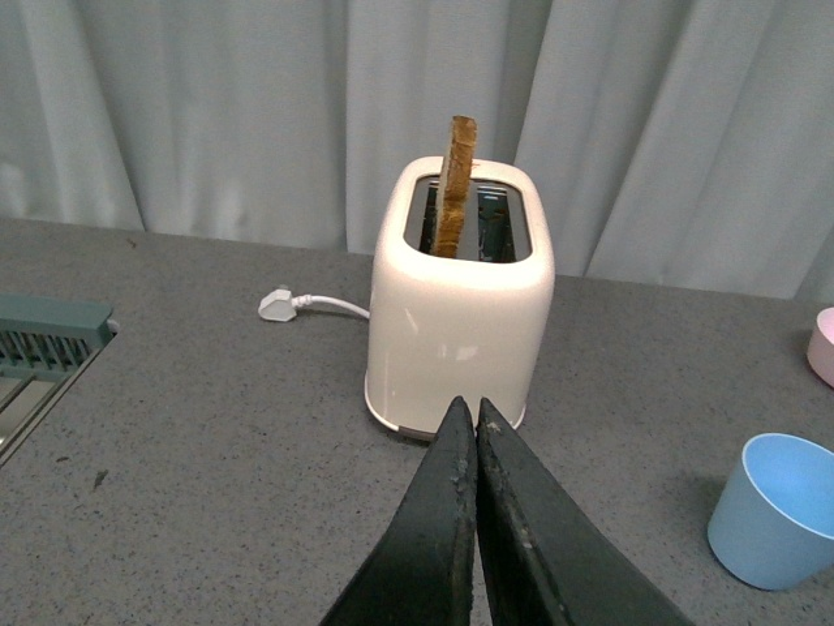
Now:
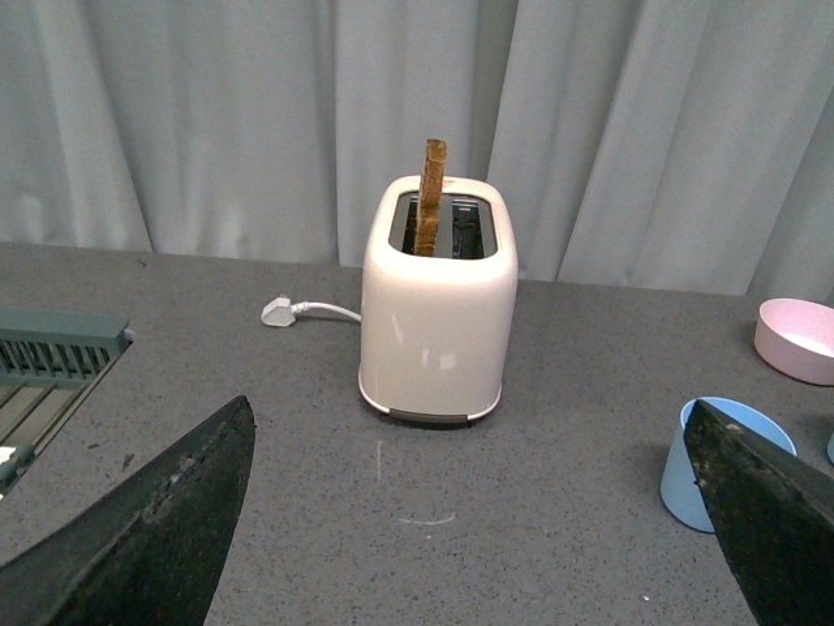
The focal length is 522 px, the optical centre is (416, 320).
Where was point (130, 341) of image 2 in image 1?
[114, 332]
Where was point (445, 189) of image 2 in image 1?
[471, 176]
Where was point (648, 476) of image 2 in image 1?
[692, 515]
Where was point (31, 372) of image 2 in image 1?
[8, 361]
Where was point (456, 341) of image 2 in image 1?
[479, 355]
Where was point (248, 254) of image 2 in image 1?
[247, 237]
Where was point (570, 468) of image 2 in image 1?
[602, 502]
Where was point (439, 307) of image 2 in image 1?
[462, 317]
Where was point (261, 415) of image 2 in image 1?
[253, 426]
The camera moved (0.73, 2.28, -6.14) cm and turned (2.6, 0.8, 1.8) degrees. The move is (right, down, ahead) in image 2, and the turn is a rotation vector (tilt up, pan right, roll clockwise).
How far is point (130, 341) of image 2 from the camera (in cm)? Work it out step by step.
In image 1: (114, 332)
Lens distortion: small
Corrected for the turn = (114, 332) rotated by (-2.6, -0.8, -1.8) degrees = (104, 366)
Parallax in x = 104 − 130 = -26 px
Pixels from centre = 104 − 416 = -312 px
Depth = (focal length × move right − pixels from centre × move ahead) ÷ parallax = (522 × 0.73 − (-312) × (-6.14)) ÷ (-26) = (381.06 − 1915.68) ÷ (-26) = -1534.62 ÷ (-26) = 59.0 cm
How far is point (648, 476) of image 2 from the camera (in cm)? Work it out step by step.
In image 1: (692, 515)
Lens distortion: small
Corrected for the turn = (692, 515) rotated by (-2.6, -0.8, -1.8) degrees = (694, 532)
Parallax in y = 532 − 476 = 56 px
Pixels from centre = 532 − 320 = 212 px
Depth = (focal length × move down − pixels from centre × move ahead) ÷ parallax = (522 × 2.28 − 212 × (-6.14)) ÷ 56 = (1190.16 − (-1301.68)) ÷ 56 = 2491.84 ÷ 56 = 44.5 cm
